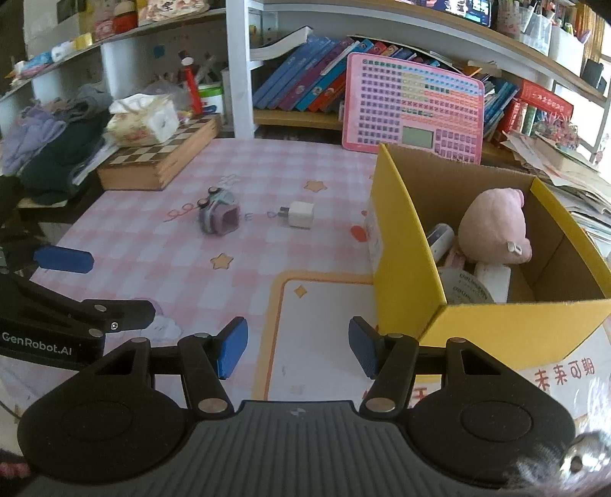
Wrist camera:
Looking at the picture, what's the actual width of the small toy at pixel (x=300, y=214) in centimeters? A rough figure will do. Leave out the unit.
3
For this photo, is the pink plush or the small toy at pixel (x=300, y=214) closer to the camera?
pink plush
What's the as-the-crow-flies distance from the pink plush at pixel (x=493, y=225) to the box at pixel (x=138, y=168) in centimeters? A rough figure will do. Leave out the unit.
50
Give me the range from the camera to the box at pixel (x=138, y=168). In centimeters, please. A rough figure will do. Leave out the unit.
41
